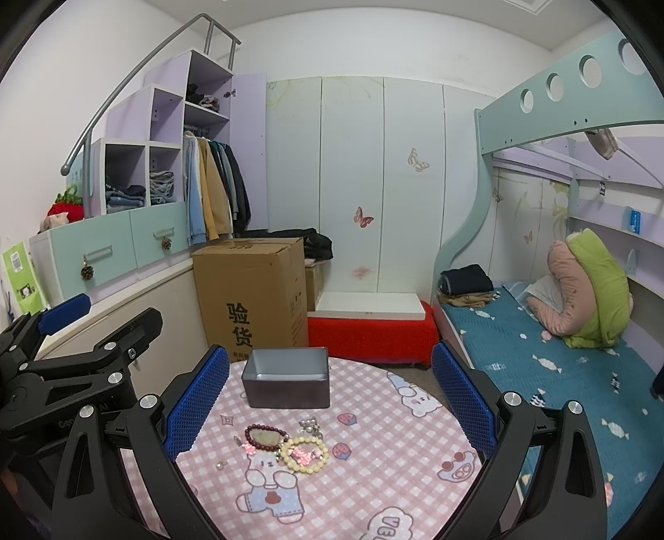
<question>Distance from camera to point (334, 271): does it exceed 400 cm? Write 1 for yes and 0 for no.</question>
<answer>0</answer>
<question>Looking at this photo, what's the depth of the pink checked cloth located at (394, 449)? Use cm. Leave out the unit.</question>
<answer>31.1</answer>
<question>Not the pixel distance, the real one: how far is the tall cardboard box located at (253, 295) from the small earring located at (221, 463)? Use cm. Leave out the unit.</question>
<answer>80.8</answer>
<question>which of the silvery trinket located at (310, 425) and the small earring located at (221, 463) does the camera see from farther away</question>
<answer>silvery trinket</answer>
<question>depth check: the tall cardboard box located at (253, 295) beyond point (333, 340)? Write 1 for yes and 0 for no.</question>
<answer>0</answer>
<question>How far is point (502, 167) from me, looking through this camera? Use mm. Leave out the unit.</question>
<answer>1311</answer>
